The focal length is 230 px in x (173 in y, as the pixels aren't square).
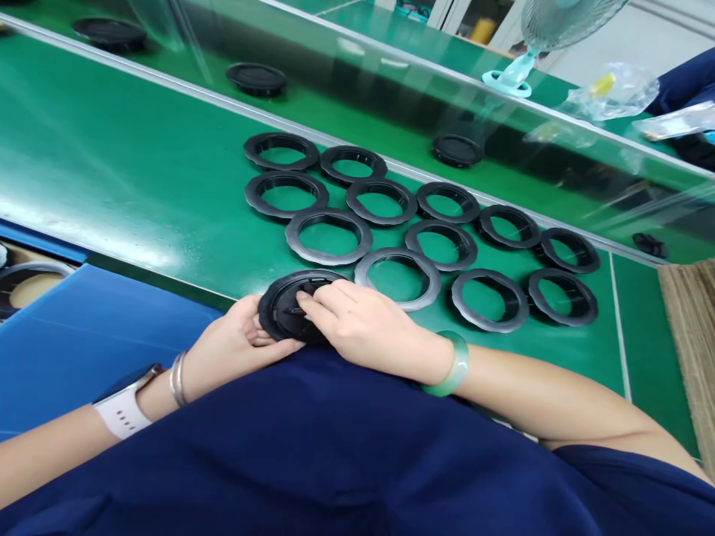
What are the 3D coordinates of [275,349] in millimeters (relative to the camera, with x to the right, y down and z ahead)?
(-83, 109, 234)

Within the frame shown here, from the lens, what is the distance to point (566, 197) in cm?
150.9

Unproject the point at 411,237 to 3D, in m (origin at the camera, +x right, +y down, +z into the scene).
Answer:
(0.081, -0.061, 0.352)

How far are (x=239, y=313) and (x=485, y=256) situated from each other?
392mm

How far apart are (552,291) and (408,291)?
26.1cm

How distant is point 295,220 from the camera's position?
1.054ft

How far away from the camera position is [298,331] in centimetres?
26.2

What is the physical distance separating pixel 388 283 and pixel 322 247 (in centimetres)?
11.9

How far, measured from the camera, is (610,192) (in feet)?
4.929

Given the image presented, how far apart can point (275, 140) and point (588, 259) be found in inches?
24.38

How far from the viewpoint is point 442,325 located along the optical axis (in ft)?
1.072

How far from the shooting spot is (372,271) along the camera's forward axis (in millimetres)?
331

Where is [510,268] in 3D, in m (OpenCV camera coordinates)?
(0.266, 0.003, 0.403)

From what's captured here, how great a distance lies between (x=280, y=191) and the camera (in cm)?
36.5

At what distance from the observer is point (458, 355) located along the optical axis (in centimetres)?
21.4

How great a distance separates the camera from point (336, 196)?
1.262 feet

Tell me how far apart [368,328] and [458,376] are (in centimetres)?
10.2
